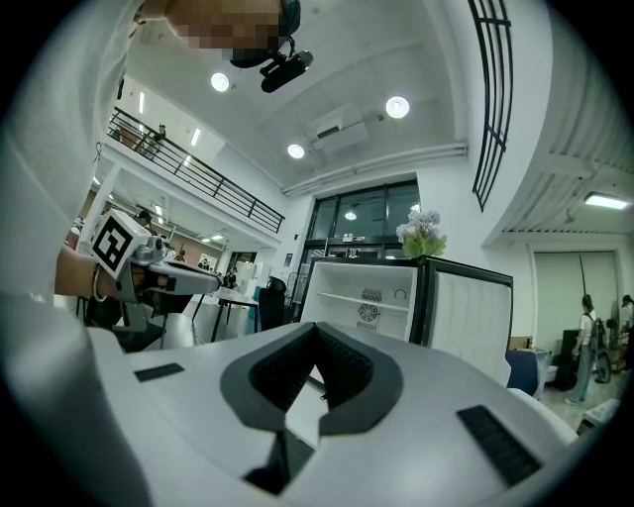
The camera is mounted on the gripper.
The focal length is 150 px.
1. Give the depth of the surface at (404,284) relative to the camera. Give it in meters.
Approximately 0.55 metres.
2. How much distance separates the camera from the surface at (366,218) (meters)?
Approximately 4.08 metres.
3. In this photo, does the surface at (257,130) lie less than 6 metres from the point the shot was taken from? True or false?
True.
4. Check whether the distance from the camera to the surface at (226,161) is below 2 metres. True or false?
False.
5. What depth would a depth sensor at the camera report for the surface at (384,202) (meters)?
Approximately 3.85 metres.
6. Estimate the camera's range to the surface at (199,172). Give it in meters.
Approximately 3.45 metres.
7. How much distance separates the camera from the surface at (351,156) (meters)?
Approximately 4.30 metres.
